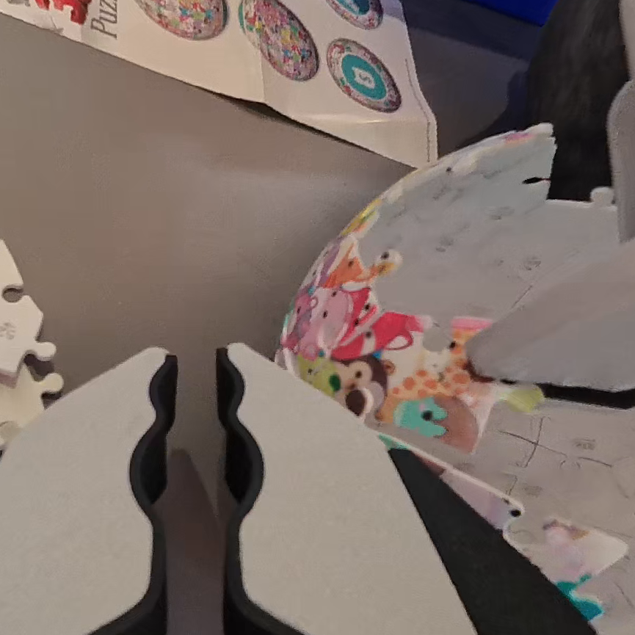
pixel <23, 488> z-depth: 0.08 metres
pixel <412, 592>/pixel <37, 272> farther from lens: pixel <37, 272>
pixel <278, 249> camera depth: 0.23 metres
